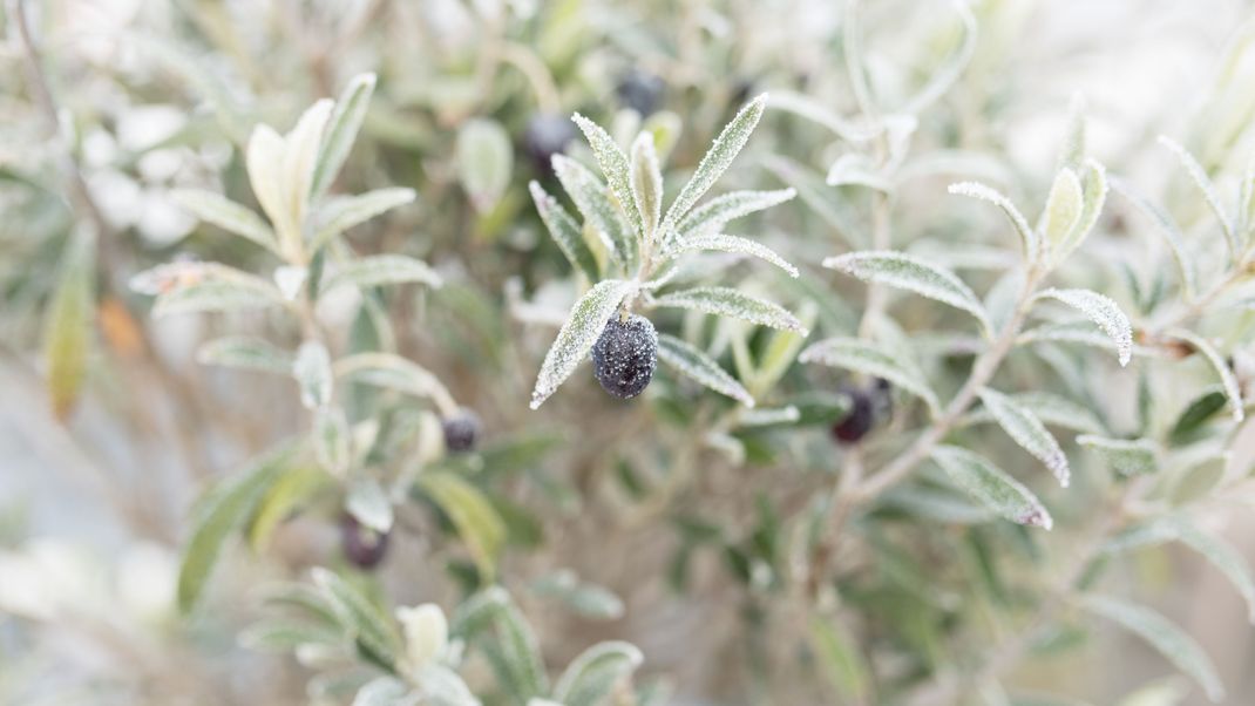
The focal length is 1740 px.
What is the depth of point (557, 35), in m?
0.387
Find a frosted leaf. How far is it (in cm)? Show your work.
Location: (911, 277)
Opposite edges: (829, 257), (984, 307)
Size in pixels = √((984 − 829)² + (307 − 257)²) = 163 px
True size ≈ 2.8 cm
Depth = focal length × true size ÷ size in pixels = 1740 × 2.8 ÷ 163 = 29.9 cm
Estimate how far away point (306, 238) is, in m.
0.321
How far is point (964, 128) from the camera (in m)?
0.412
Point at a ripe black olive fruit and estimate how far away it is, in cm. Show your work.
Location: (625, 357)
Opposite edges: (616, 396), (633, 313)
Size in pixels = √((633 − 616)² + (396 − 313)²) = 85 px
True size ≈ 1.3 cm
Depth = focal length × true size ÷ size in pixels = 1740 × 1.3 ÷ 85 = 26.6 cm
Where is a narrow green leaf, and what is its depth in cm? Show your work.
Location: (69, 324)
Opposite edges: (59, 416), (82, 231)
Size in pixels = √((82 − 59)² + (416 − 231)²) = 186 px
True size ≈ 4.0 cm
Depth = focal length × true size ÷ size in pixels = 1740 × 4.0 ÷ 186 = 37.4 cm
